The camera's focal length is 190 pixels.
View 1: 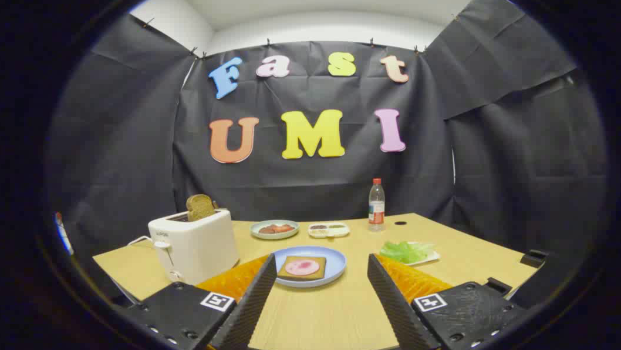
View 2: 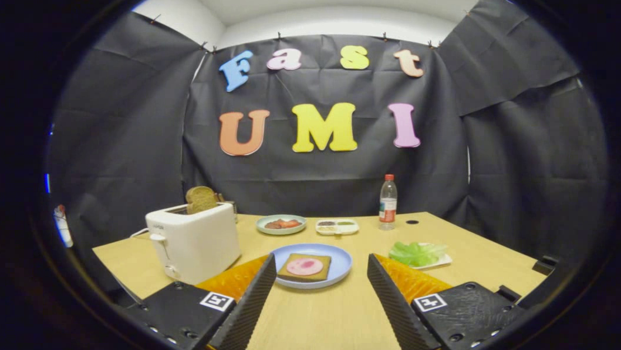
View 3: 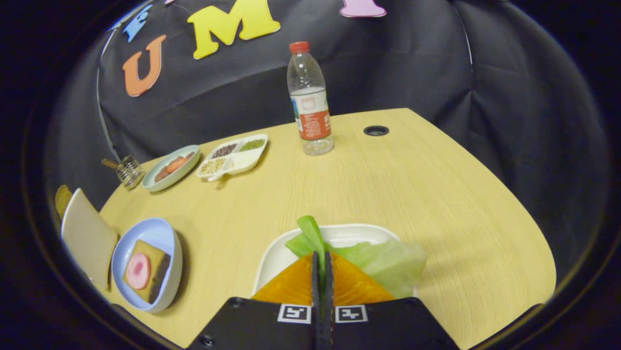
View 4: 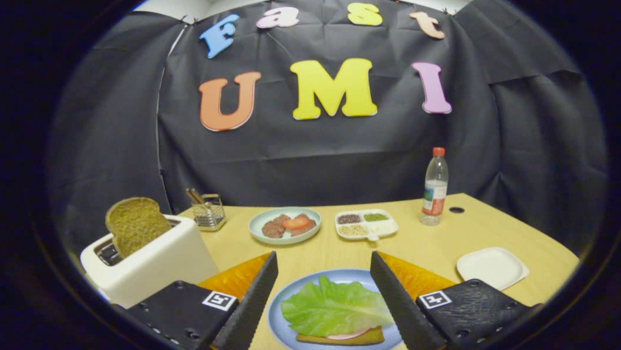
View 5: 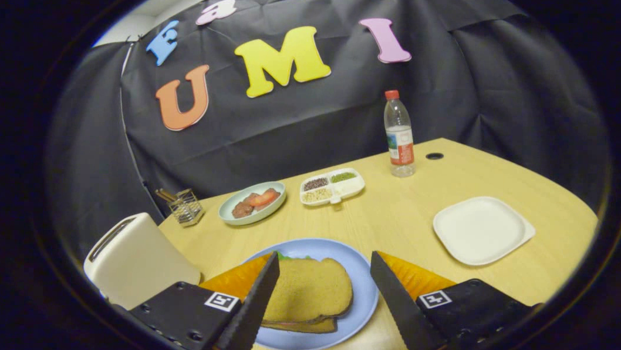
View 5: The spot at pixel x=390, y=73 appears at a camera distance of 632 millimeters.
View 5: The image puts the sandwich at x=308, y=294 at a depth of 163 millimeters.
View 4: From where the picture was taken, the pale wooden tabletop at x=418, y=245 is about 348 millimeters away.
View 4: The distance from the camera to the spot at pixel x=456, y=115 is 650 millimeters.
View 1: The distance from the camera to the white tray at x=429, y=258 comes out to 352 millimeters.
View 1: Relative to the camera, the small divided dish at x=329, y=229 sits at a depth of 704 millimeters.
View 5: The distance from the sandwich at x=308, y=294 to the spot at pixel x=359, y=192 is 299 millimeters.
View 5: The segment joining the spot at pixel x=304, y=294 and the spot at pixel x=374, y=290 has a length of 75 millimeters.
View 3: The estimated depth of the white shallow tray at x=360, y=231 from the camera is 175 millimeters.
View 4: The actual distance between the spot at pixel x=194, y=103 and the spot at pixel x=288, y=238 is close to 830 millimeters.
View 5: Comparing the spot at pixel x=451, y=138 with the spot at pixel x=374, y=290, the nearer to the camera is the spot at pixel x=374, y=290.
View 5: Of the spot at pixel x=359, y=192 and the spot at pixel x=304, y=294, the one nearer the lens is the spot at pixel x=304, y=294.
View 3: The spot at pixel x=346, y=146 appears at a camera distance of 368 millimeters.
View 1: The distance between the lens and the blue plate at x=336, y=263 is 400 millimeters.
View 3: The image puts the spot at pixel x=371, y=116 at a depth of 494 millimeters.
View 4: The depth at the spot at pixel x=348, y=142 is 750 millimeters.
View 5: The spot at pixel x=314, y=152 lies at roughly 759 millimeters from the camera.
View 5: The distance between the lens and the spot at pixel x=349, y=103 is 689 millimeters.
